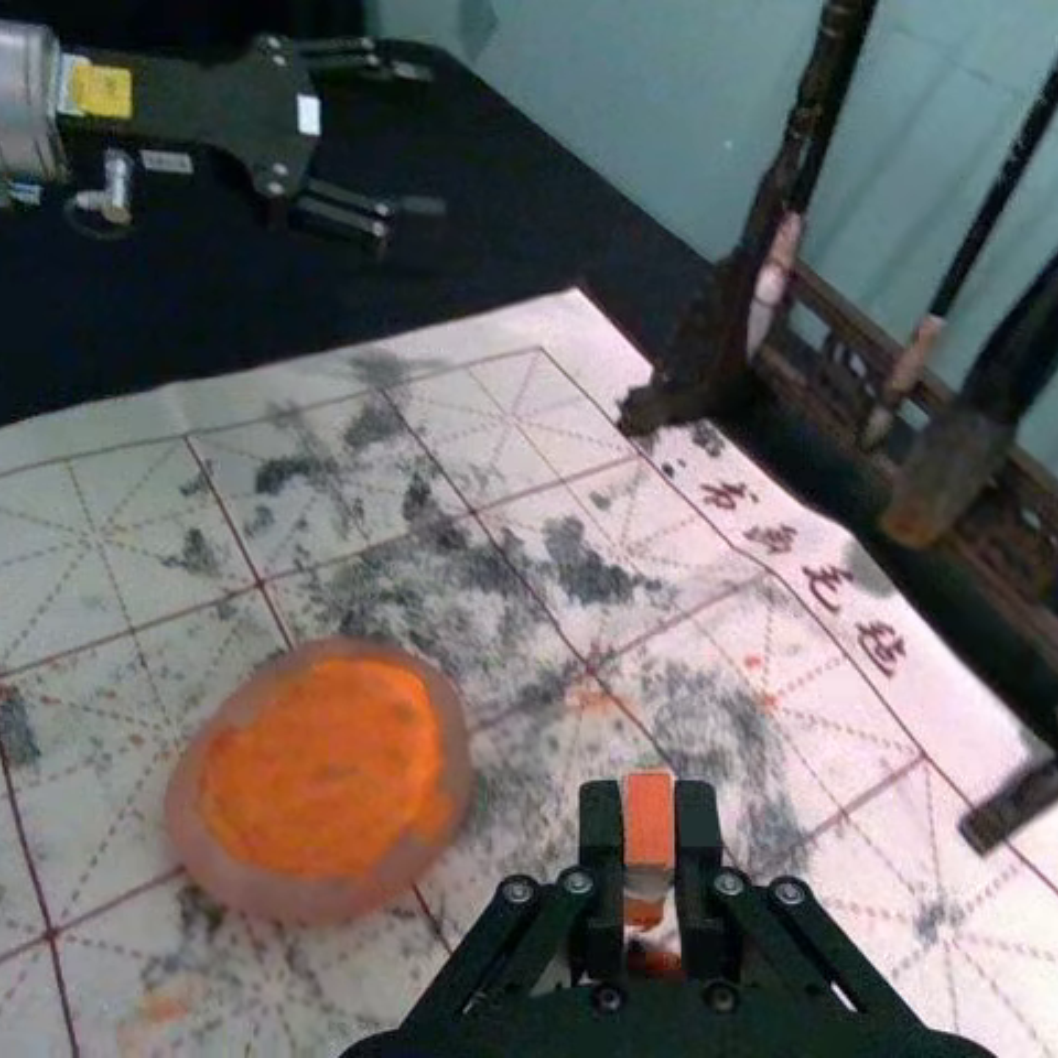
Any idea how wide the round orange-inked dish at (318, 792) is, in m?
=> ~0.099 meters.
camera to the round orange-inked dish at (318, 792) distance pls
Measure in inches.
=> ~11.2 inches.
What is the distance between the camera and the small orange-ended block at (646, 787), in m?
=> ~0.160 meters.
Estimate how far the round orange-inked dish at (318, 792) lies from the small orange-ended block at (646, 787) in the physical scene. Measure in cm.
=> ~16.4 centimeters.
